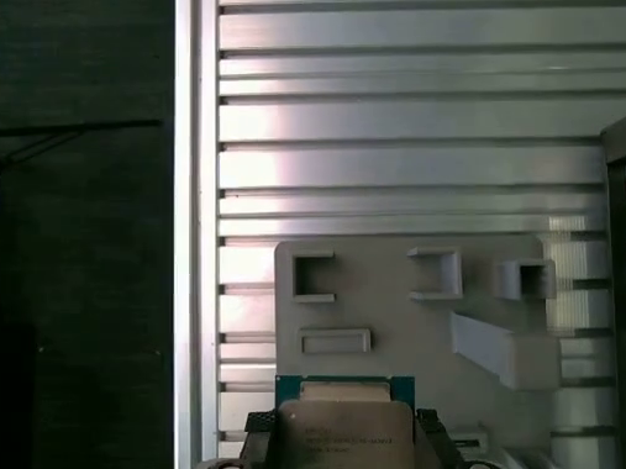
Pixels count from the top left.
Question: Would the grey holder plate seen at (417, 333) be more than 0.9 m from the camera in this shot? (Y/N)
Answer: N

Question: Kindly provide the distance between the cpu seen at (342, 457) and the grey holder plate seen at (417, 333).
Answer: about 0.253 m

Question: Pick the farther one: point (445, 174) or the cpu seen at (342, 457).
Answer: point (445, 174)

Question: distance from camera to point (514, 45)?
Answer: about 0.414 m

